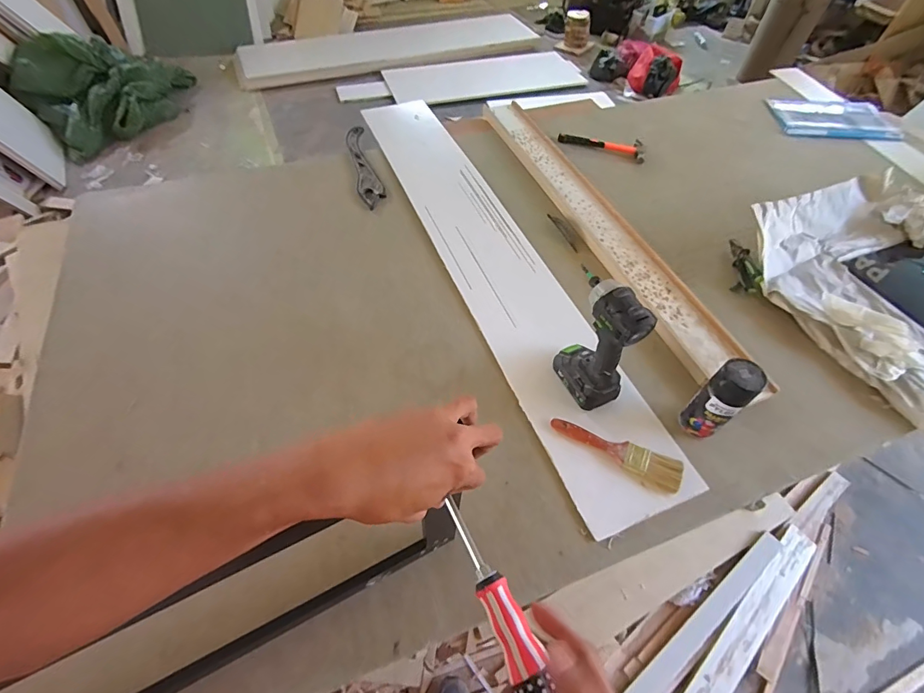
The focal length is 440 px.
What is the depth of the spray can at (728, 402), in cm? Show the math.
Edges: (687, 432), (756, 363)
True size parallel to the image plane ≈ 16.2 cm
Size in pixels = sqrt((756 - 687)^2 + (432 - 363)^2) = 98 px
Distance from the camera = focal length * true size / size in pixels = 440 * 16.2 / 98 = 72.7 cm
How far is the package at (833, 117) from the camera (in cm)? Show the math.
Edges: (774, 119), (896, 124)
True size parallel to the image plane ≈ 39.1 cm
Size in pixels = sqrt((896 - 774)^2 + (124 - 119)^2) = 122 px
Distance from the camera = focal length * true size / size in pixels = 440 * 39.1 / 122 = 141.0 cm
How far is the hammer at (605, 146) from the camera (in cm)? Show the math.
Edges: (559, 133), (644, 155)
True size parallel to the image plane ≈ 26.5 cm
Size in pixels = sqrt((644 - 559)^2 + (155 - 133)^2) = 88 px
Distance from the camera = focal length * true size / size in pixels = 440 * 26.5 / 88 = 132.5 cm
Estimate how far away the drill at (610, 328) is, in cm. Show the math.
Edges: (629, 287), (575, 401)
True size parallel to the image plane ≈ 21.3 cm
Size in pixels = sqrt((629 - 575)^2 + (401 - 287)^2) = 126 px
Distance from the camera = focal length * true size / size in pixels = 440 * 21.3 / 126 = 74.4 cm
